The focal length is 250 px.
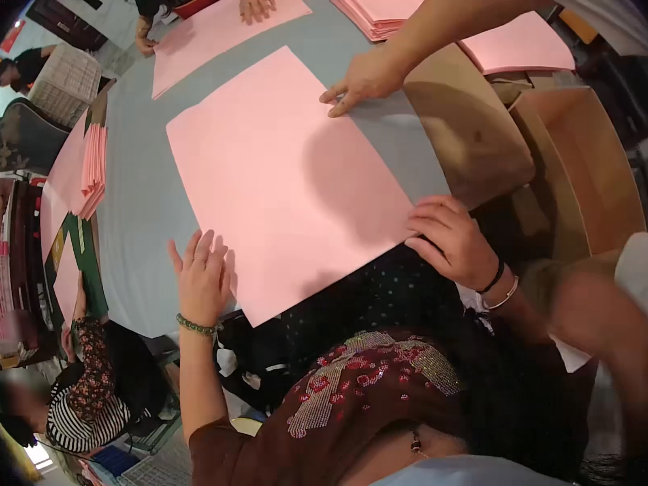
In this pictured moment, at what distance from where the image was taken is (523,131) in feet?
1.23

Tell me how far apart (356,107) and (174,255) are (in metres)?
0.41

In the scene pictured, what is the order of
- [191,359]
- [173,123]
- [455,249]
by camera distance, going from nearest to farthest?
1. [455,249]
2. [191,359]
3. [173,123]

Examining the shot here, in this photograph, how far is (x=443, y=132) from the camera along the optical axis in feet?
1.23

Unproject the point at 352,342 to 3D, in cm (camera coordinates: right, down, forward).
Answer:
(4.2, 14.8, 34.9)

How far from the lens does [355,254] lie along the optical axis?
0.39 metres

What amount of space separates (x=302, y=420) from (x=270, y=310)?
0.734ft

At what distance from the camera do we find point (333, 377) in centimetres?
25.7

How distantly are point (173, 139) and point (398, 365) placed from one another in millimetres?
591

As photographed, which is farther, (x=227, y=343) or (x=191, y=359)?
(x=227, y=343)

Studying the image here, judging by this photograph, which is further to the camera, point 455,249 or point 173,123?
point 173,123

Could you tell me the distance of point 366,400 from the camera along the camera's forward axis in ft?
0.71

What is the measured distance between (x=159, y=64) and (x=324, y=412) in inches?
36.01

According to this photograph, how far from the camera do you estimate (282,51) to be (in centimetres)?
42.5

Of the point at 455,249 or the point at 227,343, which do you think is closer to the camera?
the point at 455,249

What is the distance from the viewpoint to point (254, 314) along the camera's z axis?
416 mm

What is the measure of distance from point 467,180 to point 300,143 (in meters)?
0.29

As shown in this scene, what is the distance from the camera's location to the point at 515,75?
38.2 cm

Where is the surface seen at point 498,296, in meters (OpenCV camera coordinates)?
(0.220, 0.068, 0.256)

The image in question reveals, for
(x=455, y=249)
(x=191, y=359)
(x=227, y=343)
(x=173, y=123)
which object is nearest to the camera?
(x=455, y=249)

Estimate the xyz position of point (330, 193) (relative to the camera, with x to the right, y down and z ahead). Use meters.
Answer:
(0.011, -0.079, 0.400)

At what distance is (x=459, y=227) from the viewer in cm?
25.4

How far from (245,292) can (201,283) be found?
0.335ft
